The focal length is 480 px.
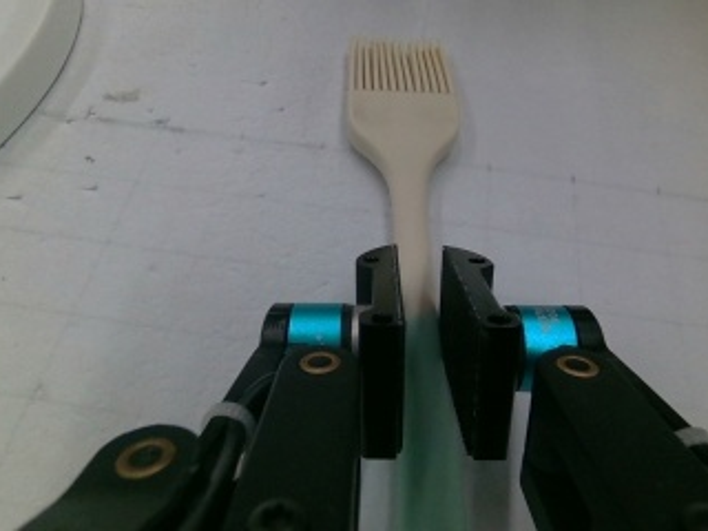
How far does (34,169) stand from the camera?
136 mm

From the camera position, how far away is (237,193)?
13.2cm

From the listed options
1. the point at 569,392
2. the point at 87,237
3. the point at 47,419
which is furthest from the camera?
the point at 87,237

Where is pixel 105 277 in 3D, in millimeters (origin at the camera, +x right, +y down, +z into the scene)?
(-61, 3, 120)

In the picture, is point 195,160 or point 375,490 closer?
point 375,490

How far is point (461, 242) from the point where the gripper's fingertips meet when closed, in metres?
0.02

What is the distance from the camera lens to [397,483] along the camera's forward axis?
0.08 metres

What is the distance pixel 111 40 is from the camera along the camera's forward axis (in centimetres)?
16.2

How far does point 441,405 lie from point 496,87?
4.27 inches

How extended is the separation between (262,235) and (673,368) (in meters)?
0.10

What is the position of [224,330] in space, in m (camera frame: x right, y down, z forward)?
(-0.030, 0.015, 0.113)

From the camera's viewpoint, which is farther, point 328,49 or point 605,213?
point 328,49

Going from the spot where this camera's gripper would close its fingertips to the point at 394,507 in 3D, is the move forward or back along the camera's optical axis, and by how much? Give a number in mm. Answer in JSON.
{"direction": "back", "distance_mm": 31}

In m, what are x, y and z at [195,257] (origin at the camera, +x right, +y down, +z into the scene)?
(-0.040, -0.002, 0.122)

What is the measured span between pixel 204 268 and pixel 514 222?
3.19 inches

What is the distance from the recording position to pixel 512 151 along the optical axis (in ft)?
0.46

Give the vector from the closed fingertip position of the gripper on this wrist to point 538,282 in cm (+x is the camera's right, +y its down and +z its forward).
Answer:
(3.2, -0.3, 0.5)

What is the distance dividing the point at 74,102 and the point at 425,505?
0.488 ft

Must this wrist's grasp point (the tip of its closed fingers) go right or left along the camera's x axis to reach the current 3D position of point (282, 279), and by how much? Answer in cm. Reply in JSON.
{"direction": "left", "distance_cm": 3.2}

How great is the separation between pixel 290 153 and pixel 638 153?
10.2cm

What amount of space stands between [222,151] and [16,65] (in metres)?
0.06

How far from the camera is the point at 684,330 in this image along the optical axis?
0.368 ft

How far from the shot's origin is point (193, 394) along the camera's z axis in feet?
0.35

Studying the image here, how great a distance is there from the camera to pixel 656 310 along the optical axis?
0.12m

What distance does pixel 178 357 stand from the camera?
0.11 metres

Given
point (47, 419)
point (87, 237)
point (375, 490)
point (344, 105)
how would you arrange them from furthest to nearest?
point (344, 105) > point (87, 237) > point (47, 419) > point (375, 490)

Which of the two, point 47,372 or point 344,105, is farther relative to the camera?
point 344,105
